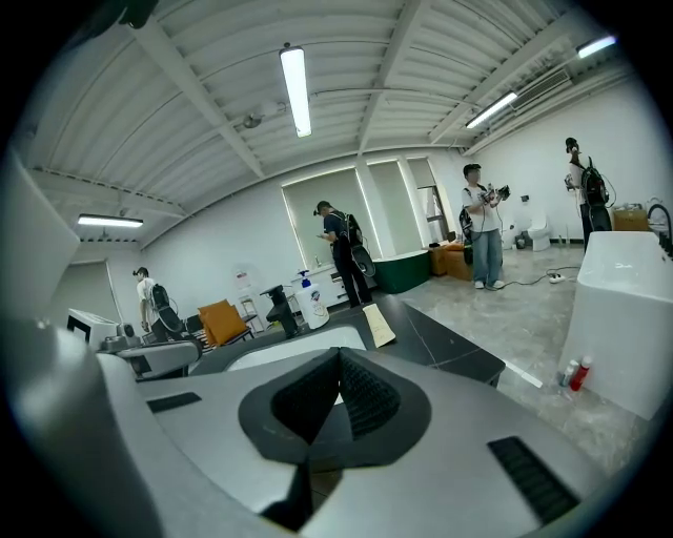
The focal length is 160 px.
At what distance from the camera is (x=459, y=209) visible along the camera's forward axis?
3.148 metres

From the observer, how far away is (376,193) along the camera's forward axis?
3.075 m

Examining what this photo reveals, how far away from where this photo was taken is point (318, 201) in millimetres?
3048

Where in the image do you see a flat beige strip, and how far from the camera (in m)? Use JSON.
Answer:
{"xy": [378, 327], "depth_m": 0.418}

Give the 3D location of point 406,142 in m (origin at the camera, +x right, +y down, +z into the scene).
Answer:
(1.479, -2.788, 2.758)

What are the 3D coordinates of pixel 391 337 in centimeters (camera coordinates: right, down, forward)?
(12.7, 16.2, 35.2)

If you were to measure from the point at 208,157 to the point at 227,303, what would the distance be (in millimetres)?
2160

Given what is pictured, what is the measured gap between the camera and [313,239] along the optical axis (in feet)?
10.099

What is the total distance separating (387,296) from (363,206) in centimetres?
293.5

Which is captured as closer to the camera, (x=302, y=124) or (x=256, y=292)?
(x=302, y=124)

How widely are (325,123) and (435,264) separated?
3033mm

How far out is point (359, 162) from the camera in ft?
9.763

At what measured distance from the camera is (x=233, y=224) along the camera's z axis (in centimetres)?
279.1

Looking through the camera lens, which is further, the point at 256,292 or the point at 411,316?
the point at 256,292

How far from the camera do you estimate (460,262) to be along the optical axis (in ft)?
7.089

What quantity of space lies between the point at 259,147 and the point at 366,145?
6.699 ft

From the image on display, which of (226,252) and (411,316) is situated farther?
(226,252)

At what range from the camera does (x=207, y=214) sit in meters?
2.695
